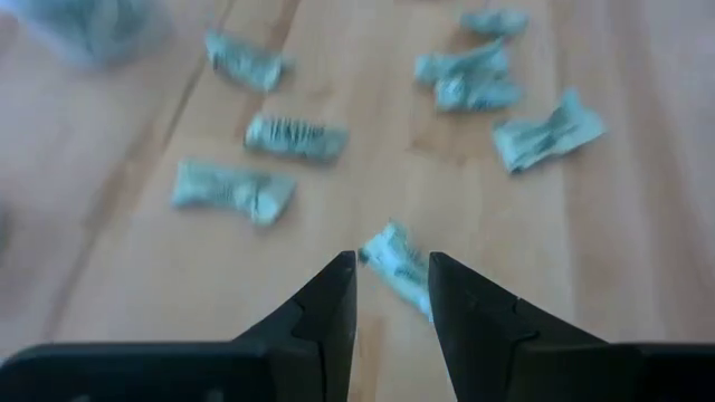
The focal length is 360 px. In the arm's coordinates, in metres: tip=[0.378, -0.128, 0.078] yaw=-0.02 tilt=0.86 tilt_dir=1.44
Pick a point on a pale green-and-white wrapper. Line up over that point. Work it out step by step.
Pale green-and-white wrapper: at (251, 191)
Going straight down, the gripper lands at: (366, 313)
Error right in the image ~ -0.057 m
Error up in the image ~ 0.056 m
Image right, in the arm's axes = (cos(yaw), sin(yaw)) = (cos(-0.02), sin(-0.02)) = (1.000, -0.020)
Image up, in the arm's axes = (-sin(yaw), cos(yaw)) = (0.020, 1.000)
Move = error right * image right + error up * image up = -0.057 * (1.000, -0.020) + 0.056 * (0.020, 1.000) = (-0.056, 0.057) m
Target = tip + move = (0.378, -0.128) + (-0.056, 0.057) = (0.322, -0.071) m
Distance to move = sqrt((-0.056)**2 + 0.057**2) = 0.080 m
Lined up before the move (within 0.02 m)? 0.080 >= 0.02, so no
